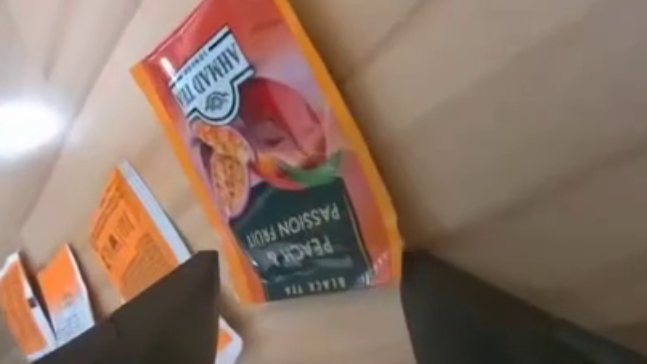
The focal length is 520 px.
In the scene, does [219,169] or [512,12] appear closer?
[512,12]

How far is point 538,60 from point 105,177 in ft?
0.515

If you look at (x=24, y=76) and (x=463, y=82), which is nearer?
(x=463, y=82)

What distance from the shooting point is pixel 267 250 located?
0.128 meters

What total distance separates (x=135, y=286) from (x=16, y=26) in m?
0.116

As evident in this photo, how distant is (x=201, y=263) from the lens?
94 millimetres

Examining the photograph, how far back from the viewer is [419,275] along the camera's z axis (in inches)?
3.92

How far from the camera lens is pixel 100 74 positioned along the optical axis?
167mm

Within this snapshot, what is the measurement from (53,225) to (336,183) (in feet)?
0.615

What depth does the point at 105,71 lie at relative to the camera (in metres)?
0.165

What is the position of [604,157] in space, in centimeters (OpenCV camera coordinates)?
(4.2, -0.4, 8.2)

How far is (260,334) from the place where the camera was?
154 mm

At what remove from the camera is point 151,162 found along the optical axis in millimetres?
164

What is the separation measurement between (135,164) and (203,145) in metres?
0.055

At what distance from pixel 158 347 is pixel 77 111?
151 millimetres

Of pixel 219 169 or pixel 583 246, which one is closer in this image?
pixel 583 246

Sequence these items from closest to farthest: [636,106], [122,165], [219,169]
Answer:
[636,106]
[219,169]
[122,165]

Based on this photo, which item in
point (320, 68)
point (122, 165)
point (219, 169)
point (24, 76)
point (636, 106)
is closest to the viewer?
point (636, 106)

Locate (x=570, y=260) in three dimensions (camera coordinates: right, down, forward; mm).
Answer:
(41, 13, 90)

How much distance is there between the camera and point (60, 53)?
18.1 centimetres

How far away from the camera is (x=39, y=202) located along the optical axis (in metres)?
0.244

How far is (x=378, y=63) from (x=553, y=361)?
0.059m

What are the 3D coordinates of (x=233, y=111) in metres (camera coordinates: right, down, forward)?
(-0.021, -0.016, 0.118)
